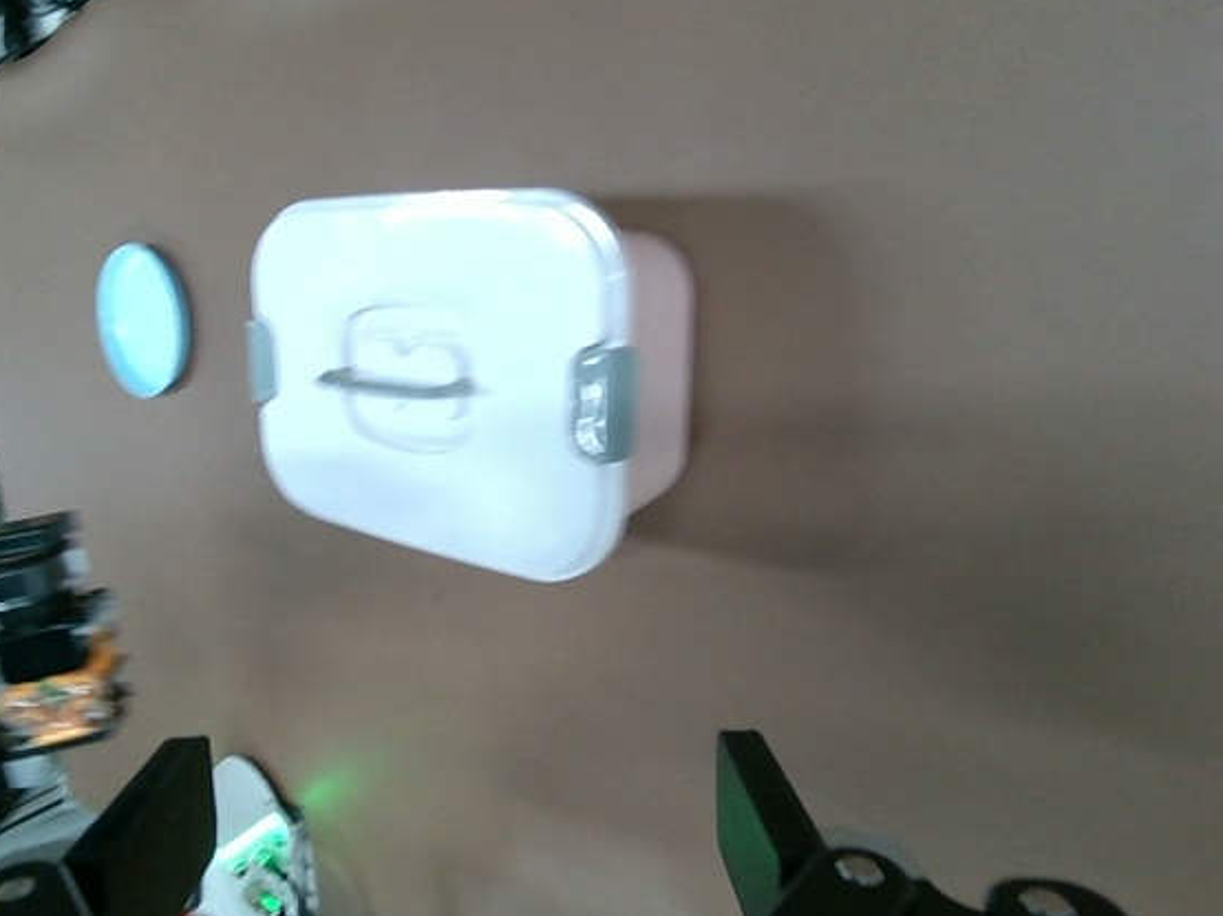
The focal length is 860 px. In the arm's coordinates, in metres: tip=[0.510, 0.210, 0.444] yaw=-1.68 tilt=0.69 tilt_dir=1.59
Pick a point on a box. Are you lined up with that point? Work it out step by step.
Box: at (451, 380)
Going straight down, the gripper lands at: (977, 418)
Gap right in the image: about -0.279 m
Gap up in the image: about 0.020 m
Image right, in the arm's axes = (cos(yaw), sin(yaw)) = (cos(-1.68), sin(-1.68)) = (-0.109, -0.994)
Image up, in the arm's axes = (-sin(yaw), cos(yaw)) = (0.994, -0.109)
Move = gap right * image right + gap up * image up = -0.279 * (-0.109, -0.994) + 0.020 * (0.994, -0.109) = (0.050, 0.275) m
Target = tip + move = (0.510, 0.210) + (0.050, 0.275) = (0.560, 0.485) m
Distance to move = sqrt(0.050^2 + 0.275^2) = 0.280 m
Lined up (within 0.02 m)? 0.280 >= 0.02, so no
